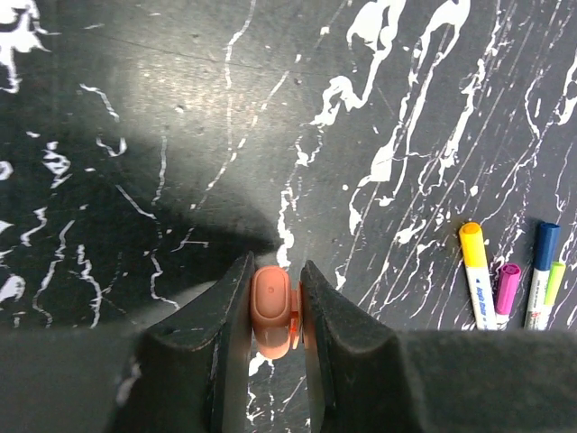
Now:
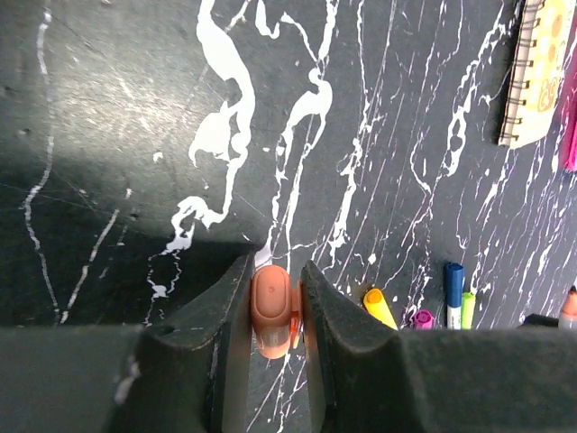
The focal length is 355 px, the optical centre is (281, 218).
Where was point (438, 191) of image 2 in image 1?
[546, 139]
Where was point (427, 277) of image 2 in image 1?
[520, 230]
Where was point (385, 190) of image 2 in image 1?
[497, 122]
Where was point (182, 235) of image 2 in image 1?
[329, 111]
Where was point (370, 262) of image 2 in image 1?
[472, 193]
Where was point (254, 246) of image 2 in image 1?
[380, 141]
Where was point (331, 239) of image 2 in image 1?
[442, 157]
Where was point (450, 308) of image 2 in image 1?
[537, 271]
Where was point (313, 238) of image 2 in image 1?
[428, 150]
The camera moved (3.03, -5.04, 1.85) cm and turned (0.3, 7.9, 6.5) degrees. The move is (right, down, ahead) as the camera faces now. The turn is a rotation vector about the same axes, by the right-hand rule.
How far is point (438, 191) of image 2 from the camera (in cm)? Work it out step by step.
In image 1: (546, 139)
Lens distortion: small
Corrected for the turn = (546, 139) rotated by (-0.3, -7.9, -6.5) degrees = (467, 123)
Shift in y = 123 - 191 = -68 px
Pixels from centre = 123 - 218 = -95 px
Depth = (focal length * move down - pixels from centre * move ahead) / shift = (355 * (-5.04) - (-95) * 1.85) / (-68) = (-1789.2 - (-175.75)) / (-68) = -1613.45 / (-68) = 23.7 cm
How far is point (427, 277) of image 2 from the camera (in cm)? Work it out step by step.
In image 1: (520, 230)
Lens distortion: small
Corrected for the turn = (520, 230) rotated by (-0.3, -7.9, -6.5) degrees = (455, 208)
Shift in y = 208 - 277 = -69 px
Pixels from centre = 208 - 218 = -10 px
Depth = (focal length * move down - pixels from centre * move ahead) / shift = (355 * (-5.04) - (-10) * 1.85) / (-69) = (-1789.2 - (-18.5)) / (-69) = -1770.7 / (-69) = 25.7 cm
